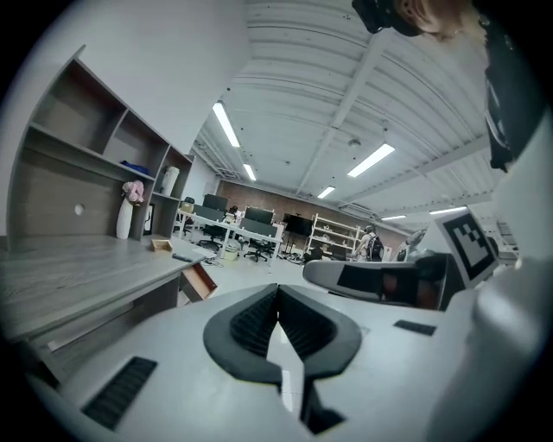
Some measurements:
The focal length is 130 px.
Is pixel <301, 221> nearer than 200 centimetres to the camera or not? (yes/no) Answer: No.
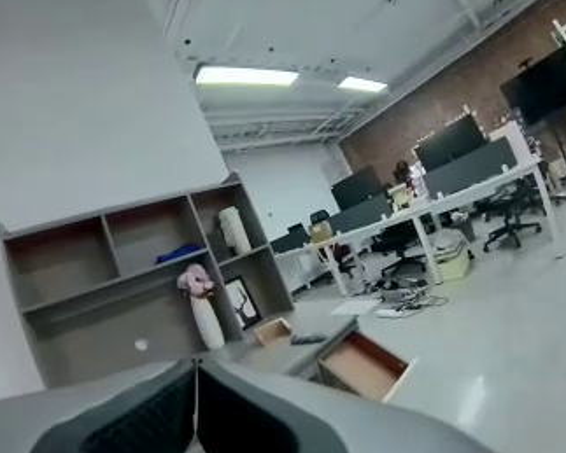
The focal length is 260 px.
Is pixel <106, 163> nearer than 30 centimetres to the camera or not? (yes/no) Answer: No.
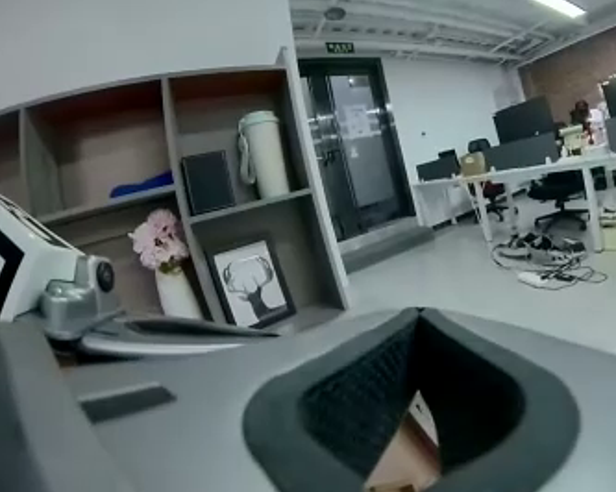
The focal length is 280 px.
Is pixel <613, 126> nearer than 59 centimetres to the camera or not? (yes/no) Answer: No.
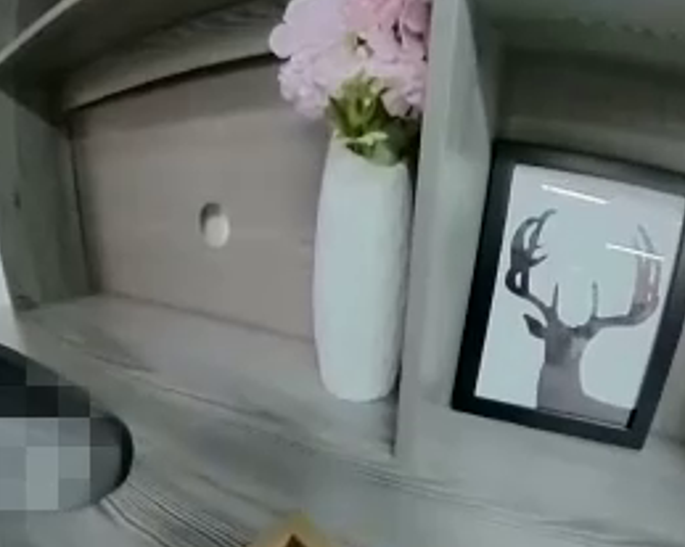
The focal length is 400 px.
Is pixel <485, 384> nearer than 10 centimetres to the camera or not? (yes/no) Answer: No.
